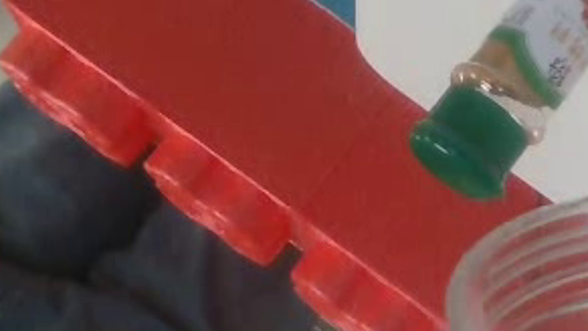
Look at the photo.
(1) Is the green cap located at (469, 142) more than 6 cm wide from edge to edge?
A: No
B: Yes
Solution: A
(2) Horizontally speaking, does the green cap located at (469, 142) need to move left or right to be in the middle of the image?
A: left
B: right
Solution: A
